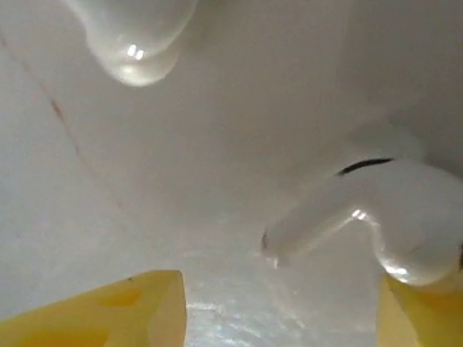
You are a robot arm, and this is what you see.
To point straight at the tiny white plastic earbud at (424, 216), the robot's hand shifts in its camera picture up.
The arm's lateral step to align the jaws with the tiny white plastic earbud at (424, 216) is 1.8 centimeters right.
Along the camera's viewing axis, the tiny white plastic earbud at (424, 216) is 7.0 centimeters out.
